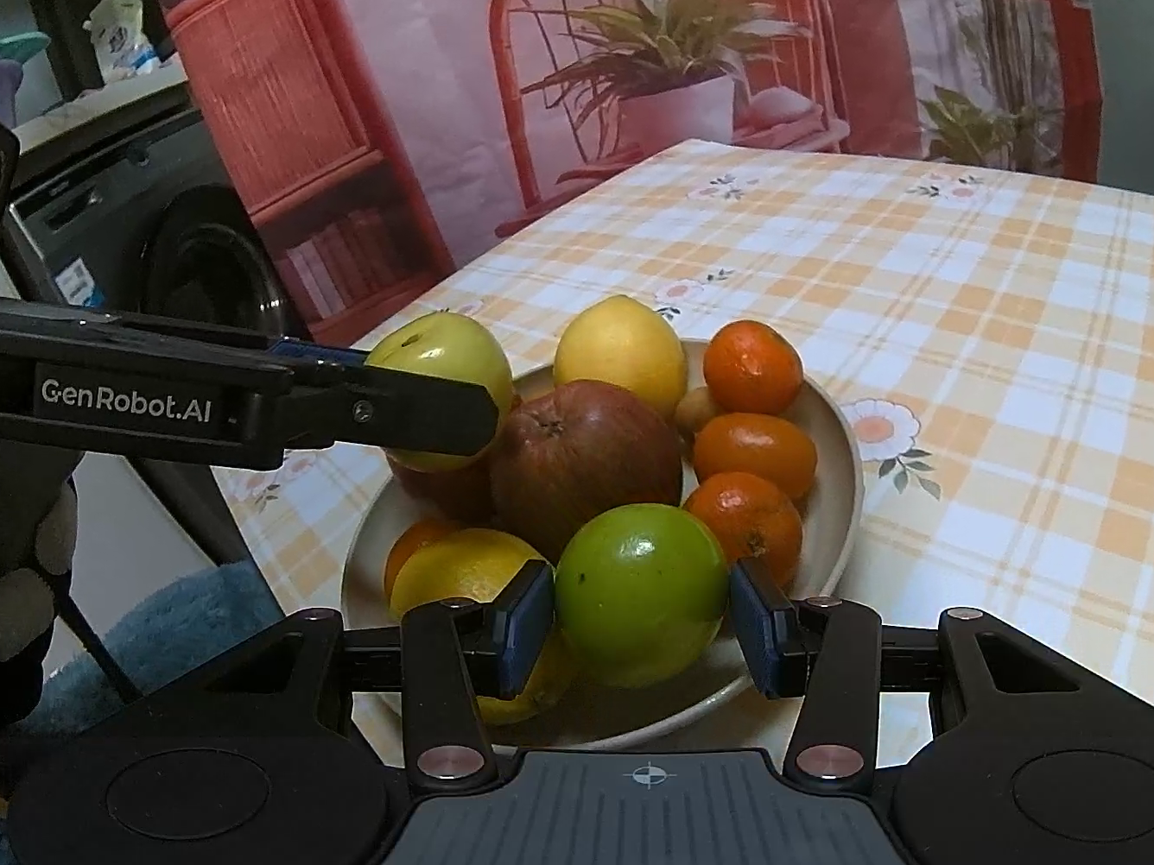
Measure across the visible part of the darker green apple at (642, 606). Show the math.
Actual size ≈ 4.1 cm
Opposite edges: (642, 503), (642, 687)
Size in pixels = 687 - 503 = 184 px
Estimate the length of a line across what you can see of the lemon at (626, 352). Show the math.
Actual size ≈ 5.3 cm
Opposite edges: (563, 332), (688, 373)
Size in pixels = sqrt((688 - 563)^2 + (373 - 332)^2) = 132 px
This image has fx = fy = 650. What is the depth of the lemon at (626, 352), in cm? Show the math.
Distance = focal length * actual size / size in pixels = 650 * 5.3 / 132 = 26.1 cm
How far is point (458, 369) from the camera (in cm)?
17.1
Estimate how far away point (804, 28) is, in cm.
66.0
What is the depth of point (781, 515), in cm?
18.3
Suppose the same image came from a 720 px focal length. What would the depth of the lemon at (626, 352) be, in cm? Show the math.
Distance = focal length * actual size / size in pixels = 720 * 5.3 / 132 = 28.9 cm
